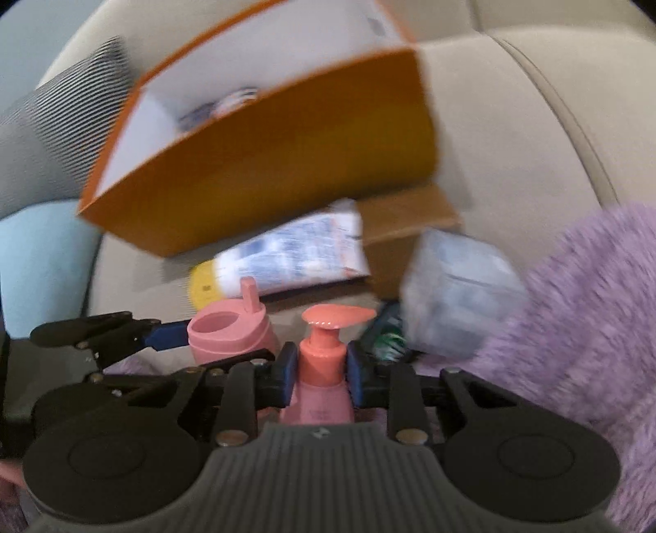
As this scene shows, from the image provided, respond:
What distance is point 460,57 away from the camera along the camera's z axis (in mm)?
258

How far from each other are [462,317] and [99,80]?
1.609 ft

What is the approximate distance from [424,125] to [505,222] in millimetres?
88

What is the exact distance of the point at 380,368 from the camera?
0.097 meters

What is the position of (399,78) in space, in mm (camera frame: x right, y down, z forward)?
(40, -106, 138)

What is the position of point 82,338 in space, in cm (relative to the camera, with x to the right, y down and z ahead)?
(-14.5, 3.8, 13.8)

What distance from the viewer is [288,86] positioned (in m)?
0.141

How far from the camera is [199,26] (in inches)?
11.34

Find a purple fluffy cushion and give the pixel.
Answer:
[586,308]

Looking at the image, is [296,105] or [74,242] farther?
[74,242]

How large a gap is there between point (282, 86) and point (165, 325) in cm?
16.8

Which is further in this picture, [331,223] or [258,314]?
[331,223]

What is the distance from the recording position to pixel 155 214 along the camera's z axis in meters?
0.230

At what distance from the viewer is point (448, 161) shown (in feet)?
0.724

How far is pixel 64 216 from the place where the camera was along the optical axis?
1.137 ft

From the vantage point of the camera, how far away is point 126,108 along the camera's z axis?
257 mm

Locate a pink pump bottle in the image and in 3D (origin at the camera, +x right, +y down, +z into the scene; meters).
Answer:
[322,386], at (-0.001, 0.047, 0.125)

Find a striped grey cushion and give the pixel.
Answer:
(53, 140)

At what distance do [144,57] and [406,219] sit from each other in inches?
17.82
